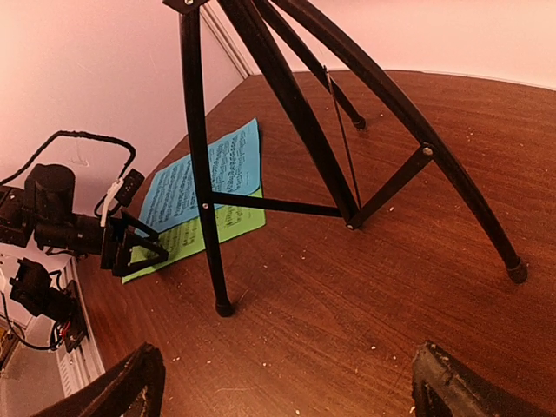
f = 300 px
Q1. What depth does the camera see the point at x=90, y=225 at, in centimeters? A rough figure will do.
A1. It's 37 centimeters away.

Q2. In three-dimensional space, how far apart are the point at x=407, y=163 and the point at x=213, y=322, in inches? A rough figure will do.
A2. Around 11 inches.

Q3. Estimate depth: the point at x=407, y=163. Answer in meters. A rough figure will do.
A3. It's 0.18 meters away.

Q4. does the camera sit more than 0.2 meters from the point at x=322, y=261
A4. yes

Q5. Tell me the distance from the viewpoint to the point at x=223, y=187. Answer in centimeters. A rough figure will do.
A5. Roughly 48 centimeters.

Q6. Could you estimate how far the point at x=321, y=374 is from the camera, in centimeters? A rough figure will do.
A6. Close to 23 centimeters.

